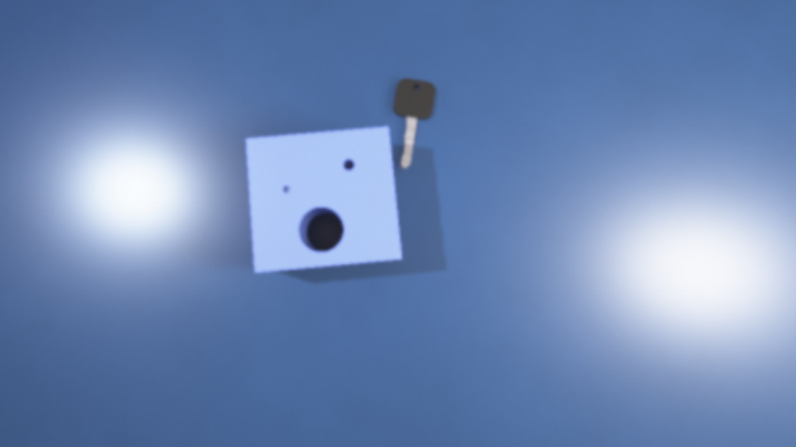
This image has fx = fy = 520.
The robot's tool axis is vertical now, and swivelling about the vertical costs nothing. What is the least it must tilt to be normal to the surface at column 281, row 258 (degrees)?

approximately 0°

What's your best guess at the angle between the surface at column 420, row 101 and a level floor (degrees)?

approximately 0°

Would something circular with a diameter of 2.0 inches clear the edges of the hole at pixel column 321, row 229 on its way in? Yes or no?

no

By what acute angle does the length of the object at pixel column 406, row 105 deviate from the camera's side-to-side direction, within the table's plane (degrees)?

approximately 81°

